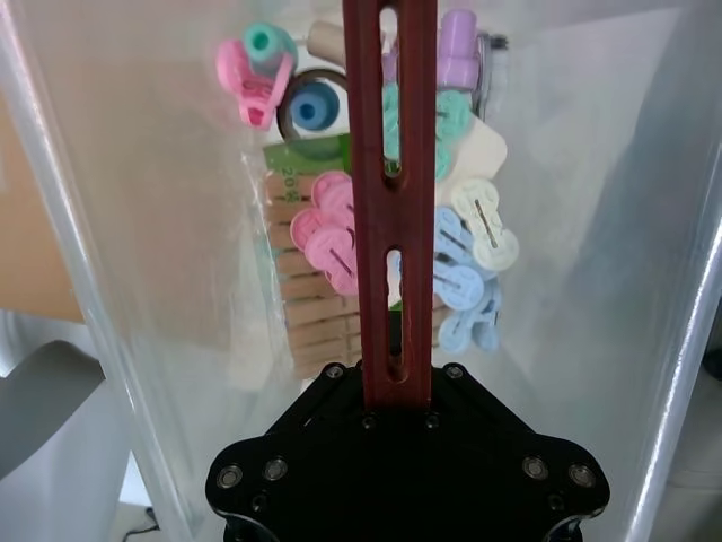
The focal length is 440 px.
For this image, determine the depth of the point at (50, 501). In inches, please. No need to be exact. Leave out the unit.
18

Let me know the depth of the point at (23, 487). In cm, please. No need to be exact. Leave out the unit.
42

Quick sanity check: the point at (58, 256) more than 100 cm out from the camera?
no

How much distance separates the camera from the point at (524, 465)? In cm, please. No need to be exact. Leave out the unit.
11

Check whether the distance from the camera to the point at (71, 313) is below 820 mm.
yes

